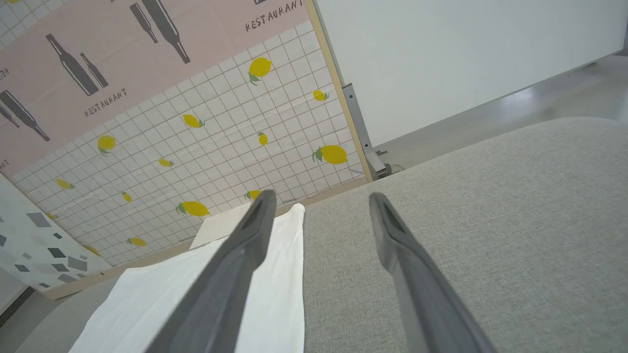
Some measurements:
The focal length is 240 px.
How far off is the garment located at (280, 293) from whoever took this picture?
The garment located at (280, 293) sits about 25.9 centimetres away.
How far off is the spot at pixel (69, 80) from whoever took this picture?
The spot at pixel (69, 80) sits about 69.1 centimetres away.
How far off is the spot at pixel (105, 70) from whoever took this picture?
The spot at pixel (105, 70) sits about 68.5 centimetres away.
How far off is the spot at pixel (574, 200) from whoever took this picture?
The spot at pixel (574, 200) sits about 22.7 centimetres away.
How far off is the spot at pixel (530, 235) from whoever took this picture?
The spot at pixel (530, 235) sits about 21.4 centimetres away.
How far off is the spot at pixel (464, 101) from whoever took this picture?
The spot at pixel (464, 101) sits about 95.6 centimetres away.
